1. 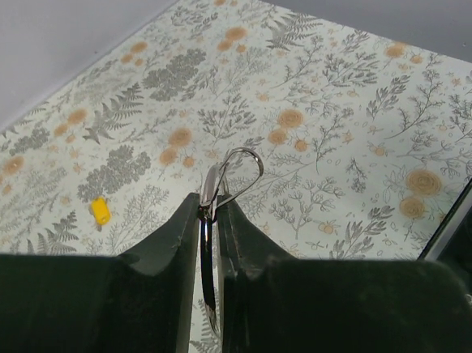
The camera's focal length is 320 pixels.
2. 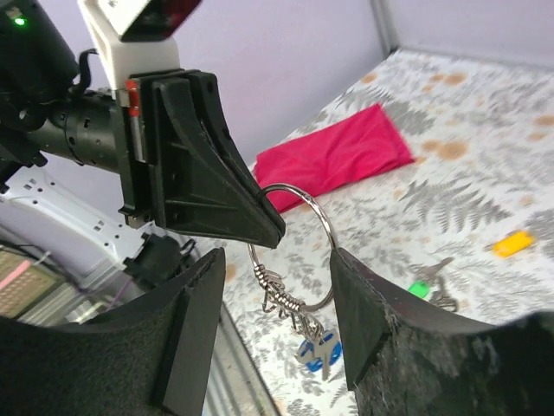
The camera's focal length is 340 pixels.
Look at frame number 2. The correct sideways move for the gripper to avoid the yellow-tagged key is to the left.
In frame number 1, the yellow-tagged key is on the left.
